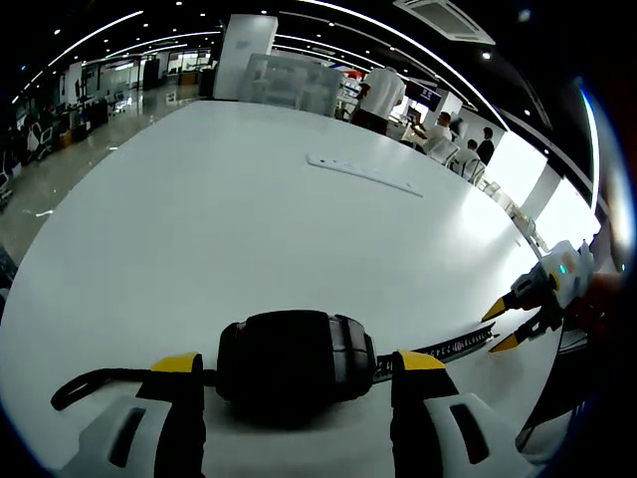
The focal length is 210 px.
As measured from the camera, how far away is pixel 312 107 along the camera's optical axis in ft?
2.727

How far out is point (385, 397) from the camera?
0.449ft

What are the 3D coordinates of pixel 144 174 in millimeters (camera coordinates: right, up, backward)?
(-257, 121, -245)

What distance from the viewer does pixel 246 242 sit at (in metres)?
0.210

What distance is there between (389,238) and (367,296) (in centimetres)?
10.6

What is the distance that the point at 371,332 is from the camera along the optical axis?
17.7 centimetres

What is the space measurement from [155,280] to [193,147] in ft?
0.941

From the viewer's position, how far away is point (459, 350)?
17.0cm

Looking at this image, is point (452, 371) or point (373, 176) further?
point (373, 176)

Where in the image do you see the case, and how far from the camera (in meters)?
[294, 362], 0.078 meters

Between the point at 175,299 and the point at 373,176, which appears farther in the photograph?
the point at 373,176

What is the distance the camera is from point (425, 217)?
34.6 cm

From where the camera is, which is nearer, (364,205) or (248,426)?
(248,426)

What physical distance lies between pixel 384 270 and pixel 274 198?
0.538ft

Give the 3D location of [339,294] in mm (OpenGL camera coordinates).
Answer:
(31, -41, -196)

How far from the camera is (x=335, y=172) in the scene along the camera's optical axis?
36.0cm

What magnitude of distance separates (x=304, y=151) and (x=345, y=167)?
9.0cm

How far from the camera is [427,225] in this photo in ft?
1.076
